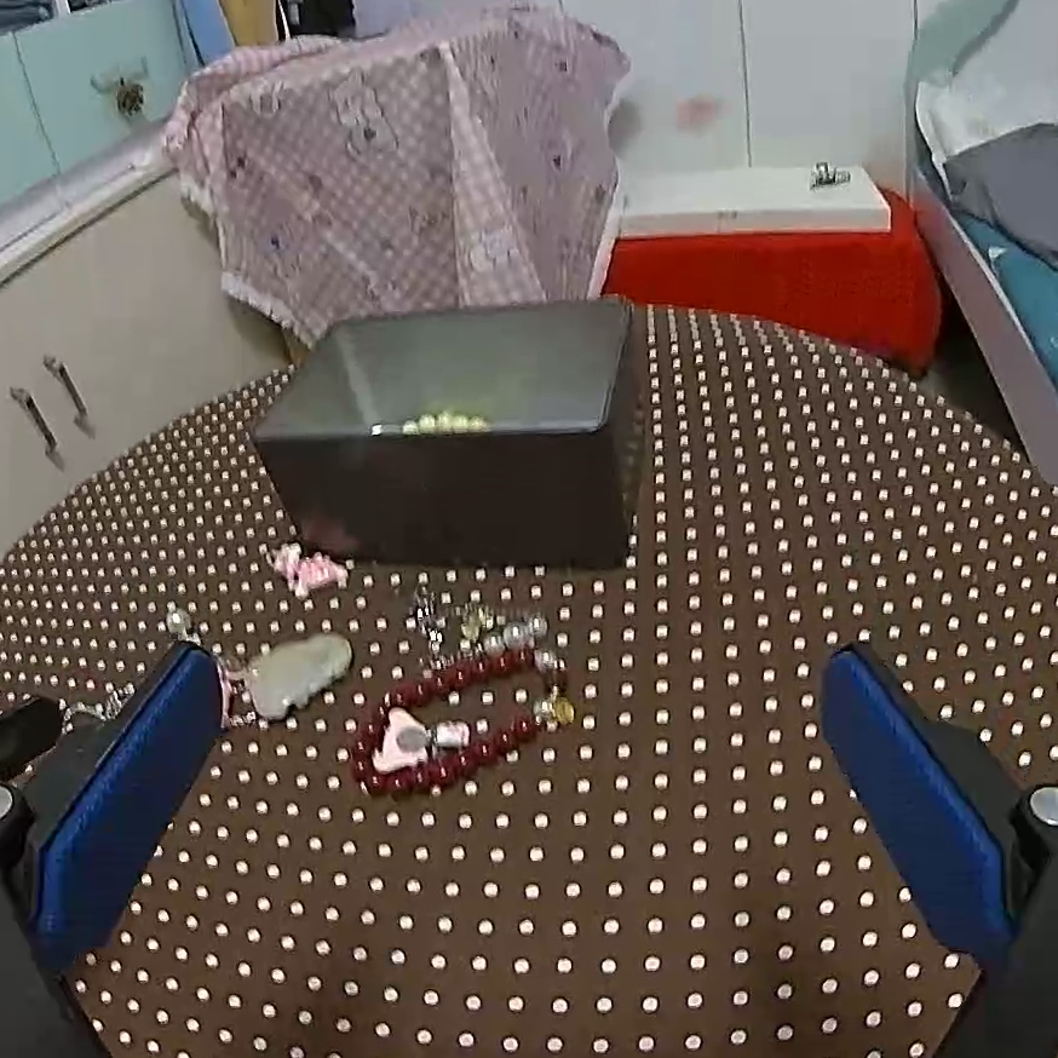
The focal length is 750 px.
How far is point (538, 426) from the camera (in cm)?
25.1
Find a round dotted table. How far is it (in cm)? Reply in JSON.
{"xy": [582, 924], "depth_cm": 17.6}
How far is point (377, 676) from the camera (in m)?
0.263
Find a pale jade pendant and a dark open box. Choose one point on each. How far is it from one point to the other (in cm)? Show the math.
Pale jade pendant: at (302, 676), depth ≈ 25.7 cm
Dark open box: at (461, 440), depth ≈ 26.0 cm
Offset in the image plane ≈ 10.5 cm
Depth offset = 26.0 - 25.7 = 0.3 cm
Straight-line distance = sqrt(offset in the image plane^2 + depth offset^2) = sqrt(10.5^2 + 0.3^2) = 10.5 cm
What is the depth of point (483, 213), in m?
0.980
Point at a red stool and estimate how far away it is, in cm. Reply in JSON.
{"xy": [774, 268], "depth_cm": 135.9}
